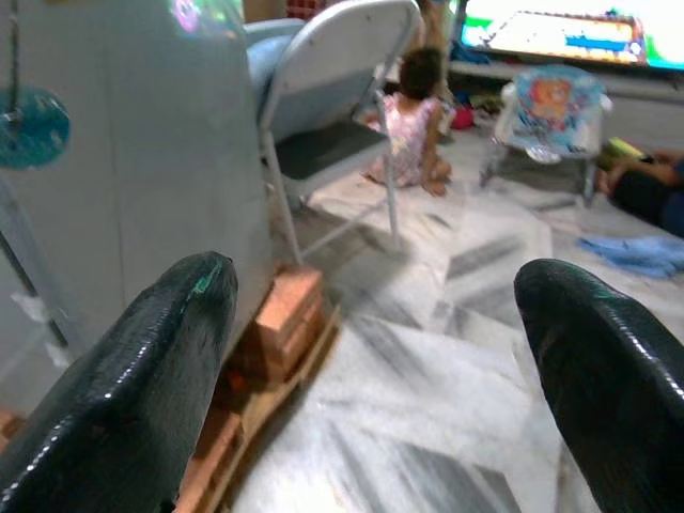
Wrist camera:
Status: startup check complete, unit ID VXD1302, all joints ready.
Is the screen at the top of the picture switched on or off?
The screen is switched on and showing a colourful picture.
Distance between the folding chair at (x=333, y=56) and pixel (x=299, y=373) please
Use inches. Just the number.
26
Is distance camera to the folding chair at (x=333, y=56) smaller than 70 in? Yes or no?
yes
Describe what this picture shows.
A blurry view past two black gripper fingers shows a room with a metal-framed chair, a small child sitting on the floor, a child's seat with a cartoon print, and a lit screen.
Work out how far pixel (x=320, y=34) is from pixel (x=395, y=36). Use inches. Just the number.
11
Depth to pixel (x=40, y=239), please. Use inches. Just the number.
15
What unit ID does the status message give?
The unit ID is VXD1302.
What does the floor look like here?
The floor is pale with grey streaks and patches, like marble.
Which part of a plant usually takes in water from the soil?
The roots
